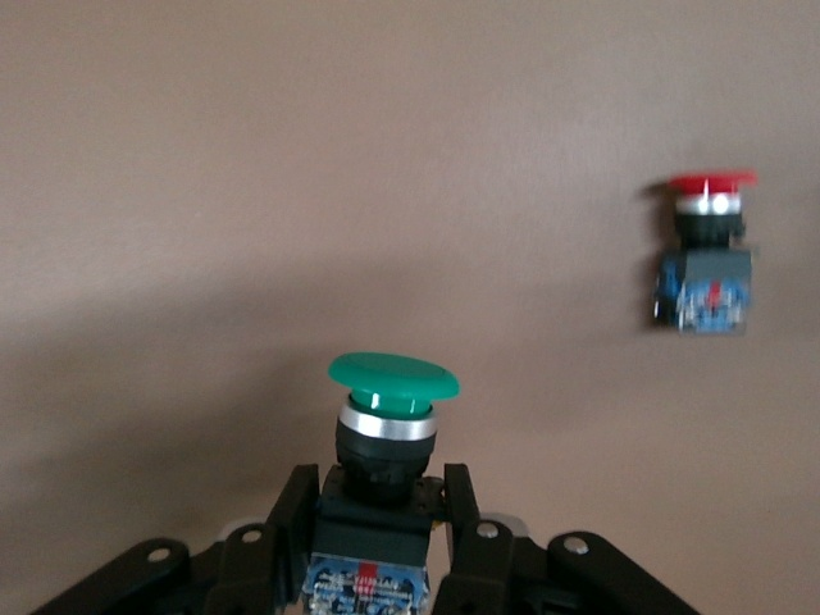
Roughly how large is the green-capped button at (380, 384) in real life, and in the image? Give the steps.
Real size ≈ 3.6 cm
Edges: (330, 377), (456, 395)
Size in pixels = √((456 − 330)² + (395 − 377)²) = 127 px
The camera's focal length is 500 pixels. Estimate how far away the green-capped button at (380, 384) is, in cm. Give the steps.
Distance from the camera = focal length × real size / size in pixels = 500 × 3.6 / 127 = 14.2 cm
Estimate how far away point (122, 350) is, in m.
0.28
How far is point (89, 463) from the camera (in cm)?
28.4
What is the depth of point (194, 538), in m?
0.29
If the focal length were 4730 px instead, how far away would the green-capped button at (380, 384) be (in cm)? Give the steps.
Distance from the camera = focal length × real size / size in pixels = 4730 × 3.6 / 127 = 134.1 cm
